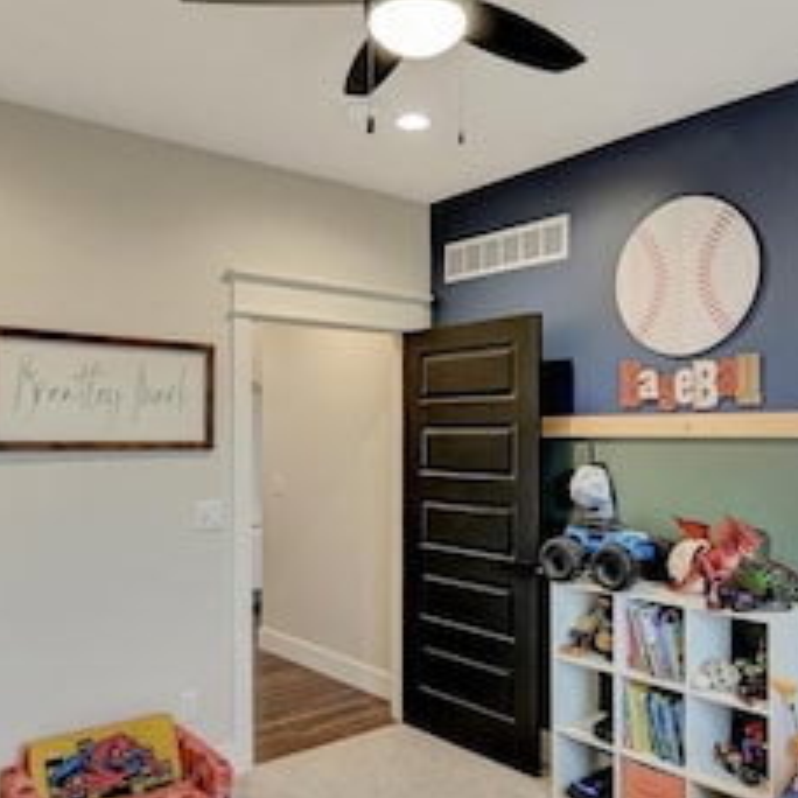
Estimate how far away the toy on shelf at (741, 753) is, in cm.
279.9
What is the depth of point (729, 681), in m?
2.812
